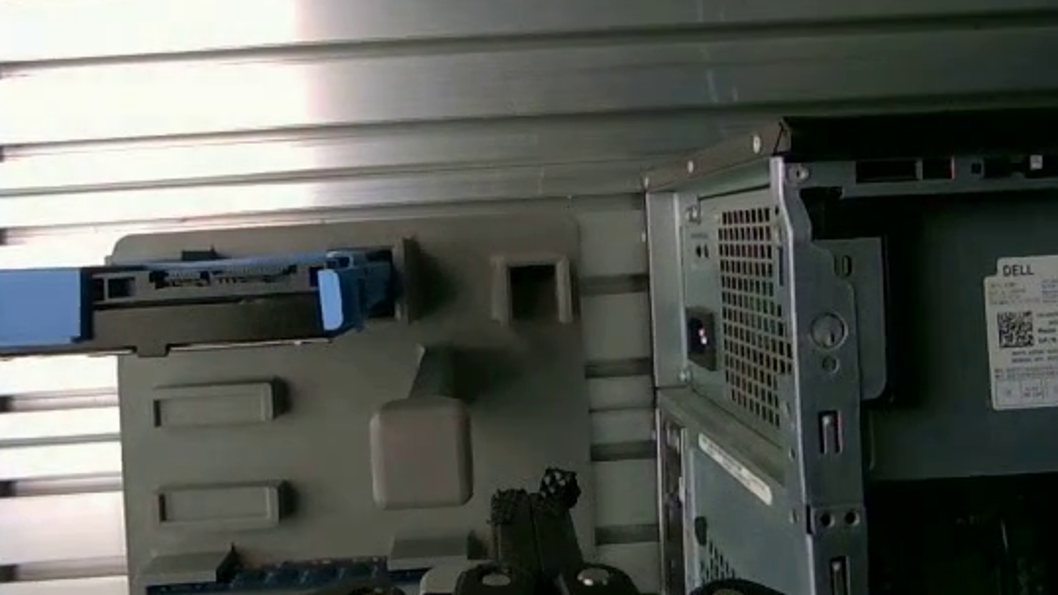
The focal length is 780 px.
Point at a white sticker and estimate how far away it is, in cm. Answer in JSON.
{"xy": [1047, 303], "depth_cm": 21.6}
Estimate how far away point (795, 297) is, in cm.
20.1
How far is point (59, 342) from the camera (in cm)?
20.8
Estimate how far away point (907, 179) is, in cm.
20.7
